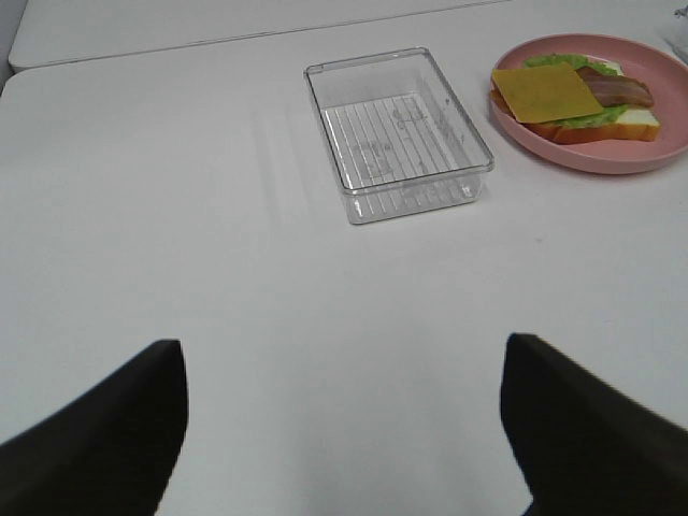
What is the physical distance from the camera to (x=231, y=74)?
629mm

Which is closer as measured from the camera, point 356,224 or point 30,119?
point 356,224

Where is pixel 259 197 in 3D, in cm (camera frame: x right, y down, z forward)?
(-7.7, -3.5, 49.8)

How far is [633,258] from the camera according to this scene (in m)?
0.440

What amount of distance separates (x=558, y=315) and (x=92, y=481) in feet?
1.266

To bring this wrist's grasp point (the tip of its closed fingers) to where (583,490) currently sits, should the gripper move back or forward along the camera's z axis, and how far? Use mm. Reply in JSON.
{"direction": "back", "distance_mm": 34}

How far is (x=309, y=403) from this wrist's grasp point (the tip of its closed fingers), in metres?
0.261

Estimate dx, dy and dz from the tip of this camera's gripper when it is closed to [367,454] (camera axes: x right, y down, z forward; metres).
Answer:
(0.016, 0.110, 0.223)

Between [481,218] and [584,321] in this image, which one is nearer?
[584,321]

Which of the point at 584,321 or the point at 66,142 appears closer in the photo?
the point at 584,321

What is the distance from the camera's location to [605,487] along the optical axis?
0.080 m

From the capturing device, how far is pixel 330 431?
0.354 m

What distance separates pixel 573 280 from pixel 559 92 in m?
0.205

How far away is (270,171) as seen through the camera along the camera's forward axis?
1.706 ft

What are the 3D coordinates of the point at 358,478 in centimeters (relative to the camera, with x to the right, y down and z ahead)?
(1.0, 15.3, 33.4)

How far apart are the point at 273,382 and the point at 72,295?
18.5 centimetres

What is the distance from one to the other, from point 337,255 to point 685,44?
51.0 centimetres

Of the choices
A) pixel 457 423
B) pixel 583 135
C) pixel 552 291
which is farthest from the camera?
pixel 583 135

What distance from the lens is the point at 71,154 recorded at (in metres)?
0.543

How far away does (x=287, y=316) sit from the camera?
1.353 ft

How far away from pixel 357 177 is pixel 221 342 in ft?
0.672

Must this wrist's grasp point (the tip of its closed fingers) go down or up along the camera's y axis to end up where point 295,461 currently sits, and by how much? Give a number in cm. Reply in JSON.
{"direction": "down", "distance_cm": 11.4}

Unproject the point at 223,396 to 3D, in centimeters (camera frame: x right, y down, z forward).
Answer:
(-8.3, 11.3, 37.2)

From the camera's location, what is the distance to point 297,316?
412 millimetres

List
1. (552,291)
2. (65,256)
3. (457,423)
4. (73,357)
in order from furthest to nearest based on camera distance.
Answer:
(65,256) → (552,291) → (73,357) → (457,423)

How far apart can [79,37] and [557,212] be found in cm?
61.9

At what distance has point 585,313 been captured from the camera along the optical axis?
40.7 centimetres
